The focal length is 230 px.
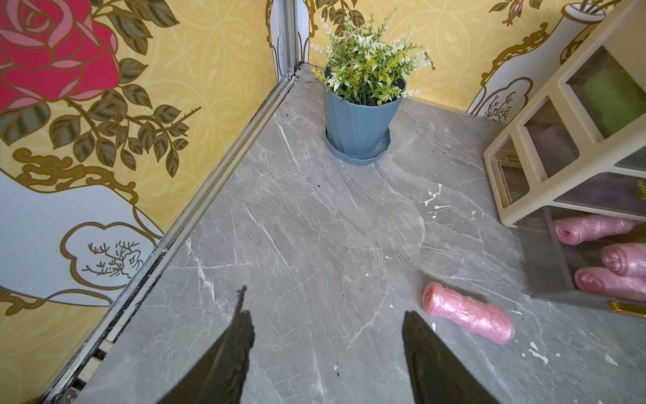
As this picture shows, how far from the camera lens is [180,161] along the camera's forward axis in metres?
0.37

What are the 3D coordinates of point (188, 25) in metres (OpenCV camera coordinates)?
(-0.191, -0.222, 0.314)

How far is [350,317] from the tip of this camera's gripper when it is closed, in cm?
23.8

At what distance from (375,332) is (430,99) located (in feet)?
1.70

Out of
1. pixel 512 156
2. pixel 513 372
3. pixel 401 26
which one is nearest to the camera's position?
pixel 513 372

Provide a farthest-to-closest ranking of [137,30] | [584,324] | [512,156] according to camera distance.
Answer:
1. [512,156]
2. [584,324]
3. [137,30]

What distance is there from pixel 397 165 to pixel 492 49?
293mm

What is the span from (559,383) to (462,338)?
119mm

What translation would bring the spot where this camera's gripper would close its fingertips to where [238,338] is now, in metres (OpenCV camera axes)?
(-0.031, -0.003, -0.015)

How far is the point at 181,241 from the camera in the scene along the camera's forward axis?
0.34 metres

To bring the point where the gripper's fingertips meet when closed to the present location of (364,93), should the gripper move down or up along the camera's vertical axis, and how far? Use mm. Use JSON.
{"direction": "up", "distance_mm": 191}

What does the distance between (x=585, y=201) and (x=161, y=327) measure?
57.1 centimetres

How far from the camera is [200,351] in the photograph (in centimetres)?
27.7

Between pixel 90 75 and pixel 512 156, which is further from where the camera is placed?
pixel 512 156

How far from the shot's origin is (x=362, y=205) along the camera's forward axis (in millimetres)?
392

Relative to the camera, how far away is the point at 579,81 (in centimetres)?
29.4

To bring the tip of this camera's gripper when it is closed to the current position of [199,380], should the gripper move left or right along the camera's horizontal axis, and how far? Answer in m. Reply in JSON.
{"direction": "left", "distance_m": 0.034}

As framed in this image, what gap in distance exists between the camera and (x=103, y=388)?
256mm

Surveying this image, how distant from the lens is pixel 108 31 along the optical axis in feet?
0.77

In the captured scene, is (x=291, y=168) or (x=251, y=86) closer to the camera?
(x=291, y=168)

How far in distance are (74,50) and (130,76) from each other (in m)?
0.05

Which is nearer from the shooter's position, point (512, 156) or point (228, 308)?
point (228, 308)

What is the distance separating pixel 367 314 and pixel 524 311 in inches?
9.04

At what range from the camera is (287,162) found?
1.402 feet

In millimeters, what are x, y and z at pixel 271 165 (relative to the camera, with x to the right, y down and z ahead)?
(-101, -53, 421)

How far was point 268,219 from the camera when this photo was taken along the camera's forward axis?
0.37 m

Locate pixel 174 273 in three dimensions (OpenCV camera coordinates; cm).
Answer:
(-21.3, 10.3, 32.0)
